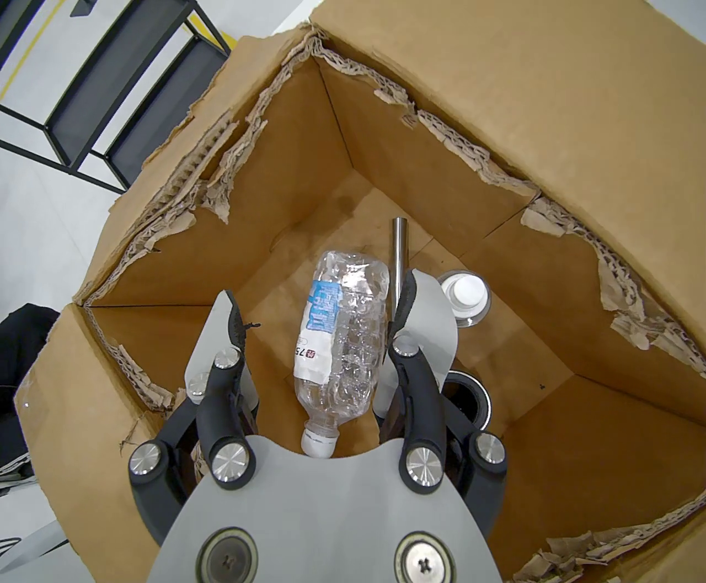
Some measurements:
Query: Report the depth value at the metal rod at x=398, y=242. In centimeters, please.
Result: approx. 25.9 cm
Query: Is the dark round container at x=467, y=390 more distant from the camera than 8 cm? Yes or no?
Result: yes
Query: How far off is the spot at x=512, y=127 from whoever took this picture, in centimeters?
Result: approx. 10.6 cm
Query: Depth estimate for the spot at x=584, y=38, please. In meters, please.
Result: approx. 0.100 m
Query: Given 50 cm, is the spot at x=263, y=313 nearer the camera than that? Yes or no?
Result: yes
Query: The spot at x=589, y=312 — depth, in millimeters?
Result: approx. 134 mm
